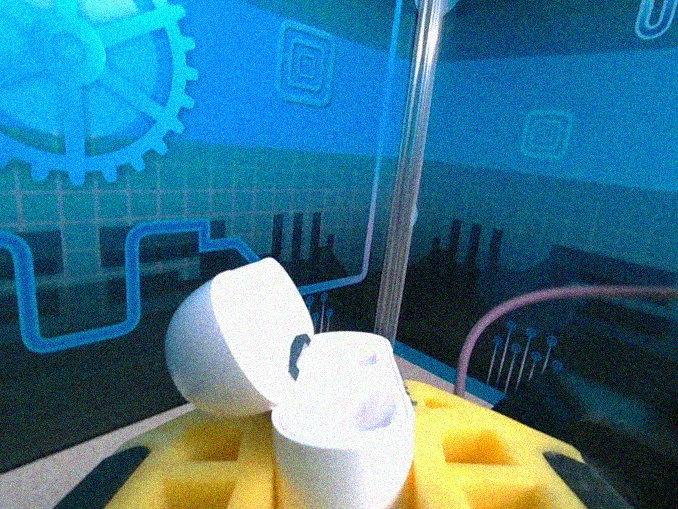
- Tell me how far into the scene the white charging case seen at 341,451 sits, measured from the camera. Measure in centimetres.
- It's 5.2 cm away.
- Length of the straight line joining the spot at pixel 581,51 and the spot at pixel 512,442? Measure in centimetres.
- About 75.3 cm apart.
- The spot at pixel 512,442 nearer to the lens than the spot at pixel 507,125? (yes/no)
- Yes.
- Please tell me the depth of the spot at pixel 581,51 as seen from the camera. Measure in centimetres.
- Looks like 63.4 cm.
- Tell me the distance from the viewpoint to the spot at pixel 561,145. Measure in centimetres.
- I'd say 66.9 cm.
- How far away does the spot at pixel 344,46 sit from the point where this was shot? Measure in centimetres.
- It's about 69.7 cm away.
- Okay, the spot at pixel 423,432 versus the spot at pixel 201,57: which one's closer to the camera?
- Should be the spot at pixel 423,432.
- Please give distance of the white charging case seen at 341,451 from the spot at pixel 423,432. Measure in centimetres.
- 1.9 cm
